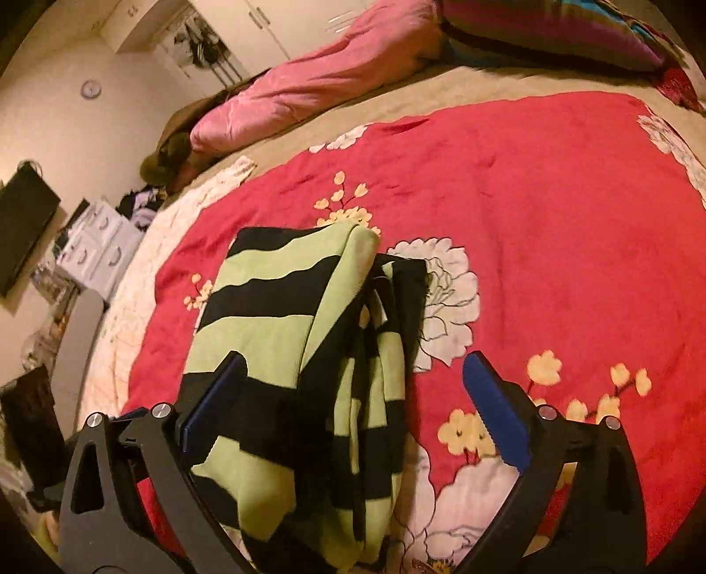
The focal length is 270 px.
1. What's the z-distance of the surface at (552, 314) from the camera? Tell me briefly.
14.0 cm, roughly.
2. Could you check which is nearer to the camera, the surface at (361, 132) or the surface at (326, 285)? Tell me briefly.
the surface at (326, 285)
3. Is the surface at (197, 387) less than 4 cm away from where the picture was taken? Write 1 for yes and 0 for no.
0
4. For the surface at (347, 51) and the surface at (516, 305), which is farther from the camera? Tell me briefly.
The surface at (347, 51) lies farther out.
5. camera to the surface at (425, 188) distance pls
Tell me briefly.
Its depth is about 25.0 cm.
